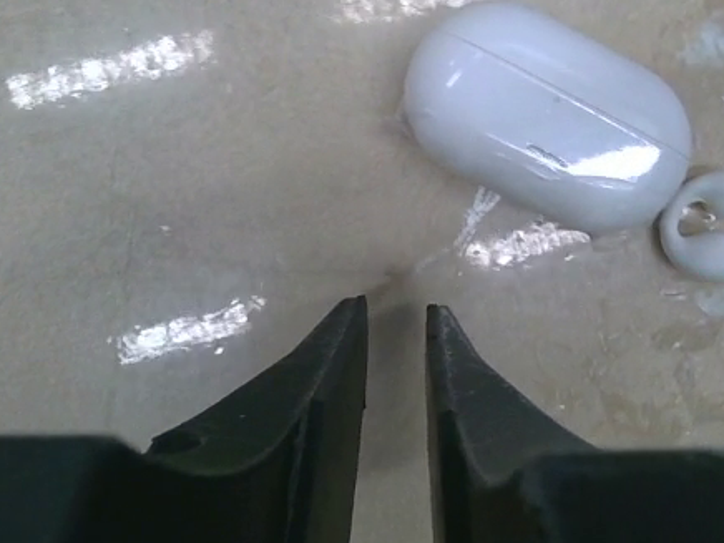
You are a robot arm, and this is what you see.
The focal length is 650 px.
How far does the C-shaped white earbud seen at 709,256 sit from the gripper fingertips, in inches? The fingertips are 3.1 inches from the C-shaped white earbud seen at 709,256.
